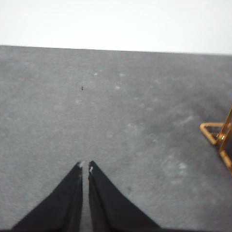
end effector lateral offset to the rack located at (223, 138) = Right: 191 millimetres
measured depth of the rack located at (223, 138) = 309 millimetres
